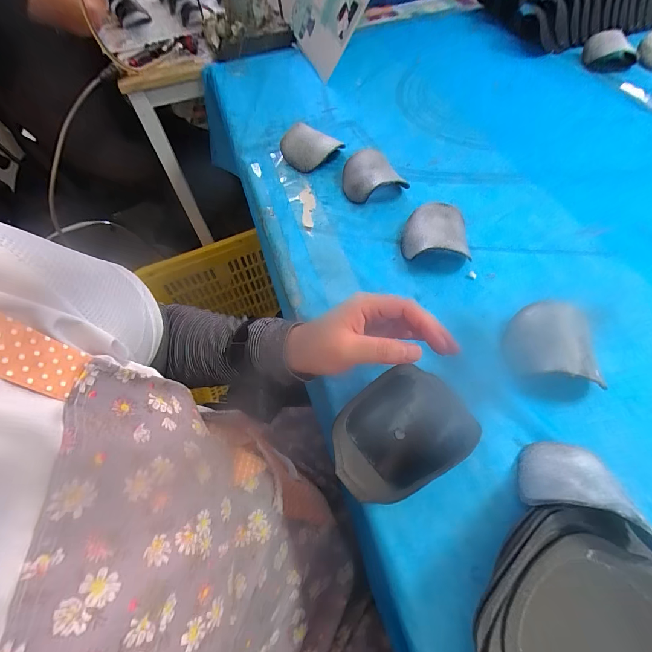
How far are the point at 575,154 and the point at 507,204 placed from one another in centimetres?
18.6

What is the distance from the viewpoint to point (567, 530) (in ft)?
0.81

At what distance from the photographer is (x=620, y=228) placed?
46.9 centimetres

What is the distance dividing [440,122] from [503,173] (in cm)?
17.0

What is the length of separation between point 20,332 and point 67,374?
0.03 meters

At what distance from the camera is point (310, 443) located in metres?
0.55

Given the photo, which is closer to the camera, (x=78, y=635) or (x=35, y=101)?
(x=78, y=635)

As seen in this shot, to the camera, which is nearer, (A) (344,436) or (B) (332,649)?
(A) (344,436)

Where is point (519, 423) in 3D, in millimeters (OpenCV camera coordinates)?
(192, 97, 335)

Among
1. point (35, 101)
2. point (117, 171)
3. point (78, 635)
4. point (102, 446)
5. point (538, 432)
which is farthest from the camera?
point (117, 171)

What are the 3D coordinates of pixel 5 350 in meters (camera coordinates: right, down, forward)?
(-0.176, 0.014, 0.186)

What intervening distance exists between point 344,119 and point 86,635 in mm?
745

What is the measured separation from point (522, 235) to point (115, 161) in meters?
1.06

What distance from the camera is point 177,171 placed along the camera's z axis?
0.97 meters

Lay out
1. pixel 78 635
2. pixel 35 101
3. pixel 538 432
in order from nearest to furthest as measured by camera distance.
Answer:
1. pixel 78 635
2. pixel 538 432
3. pixel 35 101

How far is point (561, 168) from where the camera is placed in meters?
0.54

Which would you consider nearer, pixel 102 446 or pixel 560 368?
pixel 102 446

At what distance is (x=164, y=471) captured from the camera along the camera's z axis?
0.24 meters

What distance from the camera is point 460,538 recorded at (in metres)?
0.28

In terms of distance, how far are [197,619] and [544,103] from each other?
0.92 metres

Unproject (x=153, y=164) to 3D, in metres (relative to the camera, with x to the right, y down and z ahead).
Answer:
(-0.482, -0.451, 0.949)

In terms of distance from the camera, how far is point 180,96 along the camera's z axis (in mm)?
815

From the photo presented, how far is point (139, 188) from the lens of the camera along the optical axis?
1.04m
